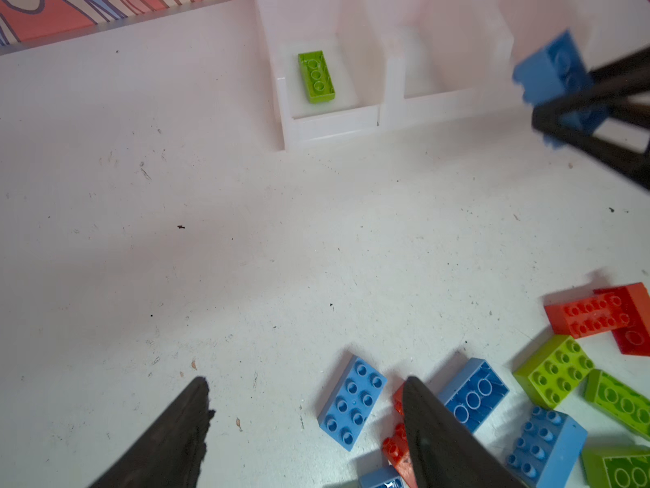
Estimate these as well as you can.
Question: Tell me the distance from the viewpoint to the spot at pixel (62,195). Tell me briefly.
Answer: Seen from the camera, the spot at pixel (62,195) lies at a depth of 27.1 centimetres.

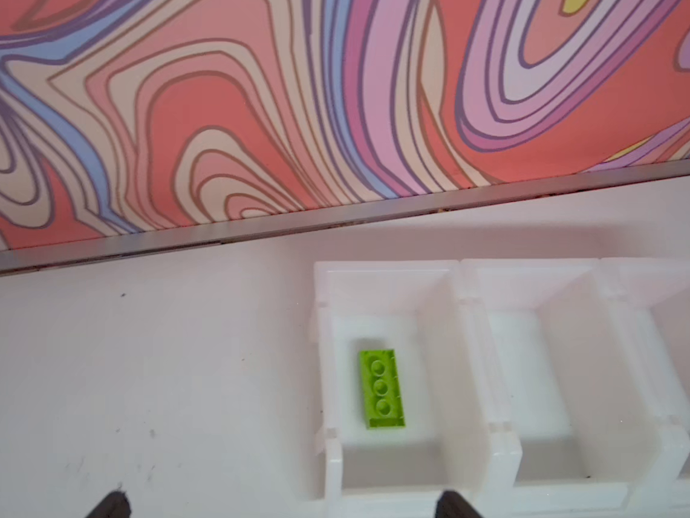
Question: Tell me the distance from the viewpoint to the spot at pixel (296,288). Tell me briefly.
Answer: Seen from the camera, the spot at pixel (296,288) lies at a depth of 40.3 centimetres.

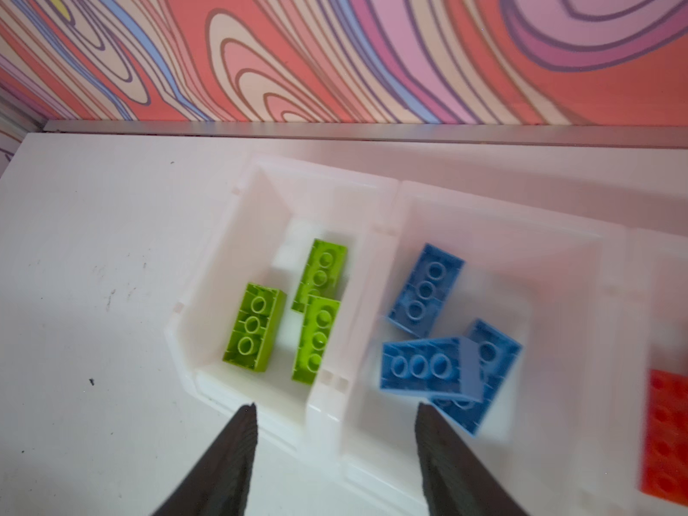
Question: Tell me the distance from the viewpoint to the spot at pixel (44,231). Tell me briefly.
Answer: Seen from the camera, the spot at pixel (44,231) lies at a depth of 36.3 centimetres.

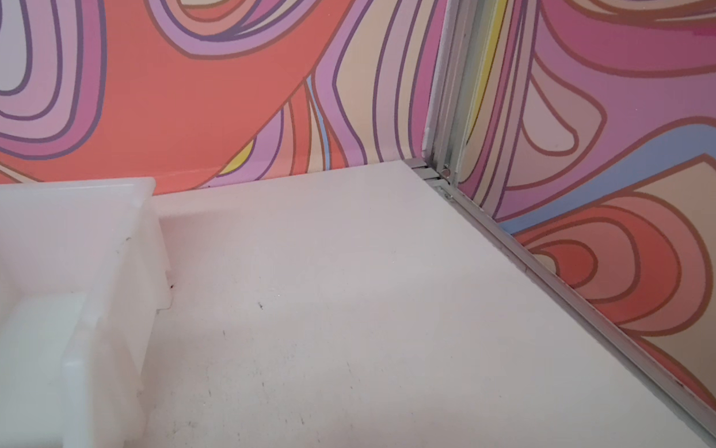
Question: Tell me the distance from the viewpoint to the spot at pixel (407,389). Tell me briefly.
Answer: Seen from the camera, the spot at pixel (407,389) lies at a depth of 22.5 centimetres.

